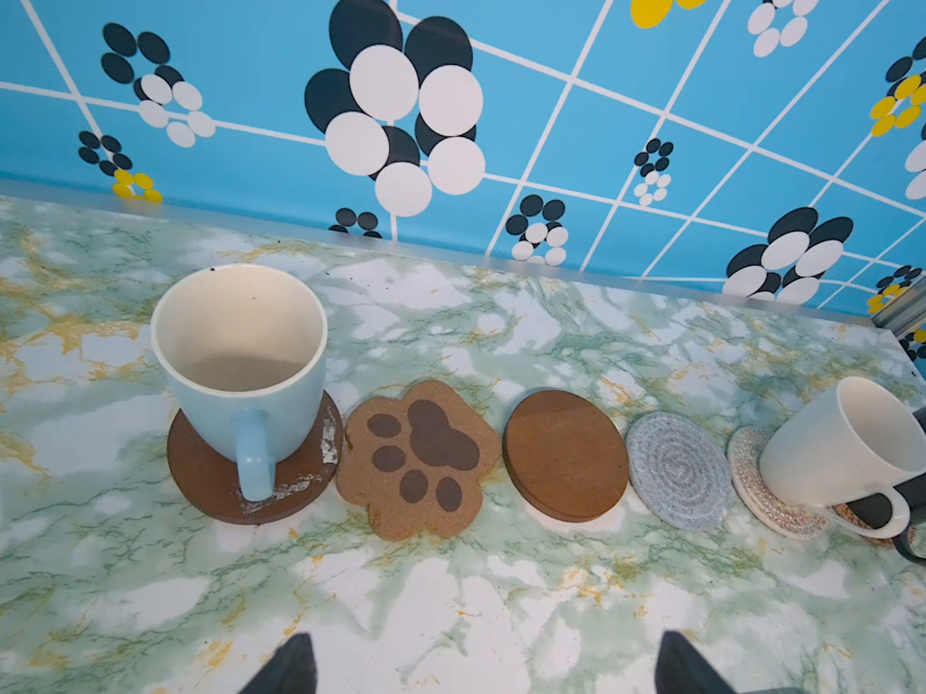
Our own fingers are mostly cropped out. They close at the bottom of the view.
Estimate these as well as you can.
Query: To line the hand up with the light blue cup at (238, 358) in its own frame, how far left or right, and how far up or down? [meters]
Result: 0.154 left, 0.033 down
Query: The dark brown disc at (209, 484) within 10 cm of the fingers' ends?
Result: No.
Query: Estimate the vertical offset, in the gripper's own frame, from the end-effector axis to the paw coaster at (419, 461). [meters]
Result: 0.123 down
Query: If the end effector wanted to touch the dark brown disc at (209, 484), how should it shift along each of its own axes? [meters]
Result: 0.177 left, 0.106 down, 0.191 forward
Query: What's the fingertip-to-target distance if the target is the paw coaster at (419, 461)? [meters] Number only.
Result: 0.273
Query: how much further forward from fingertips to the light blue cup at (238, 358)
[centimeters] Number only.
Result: 21.9
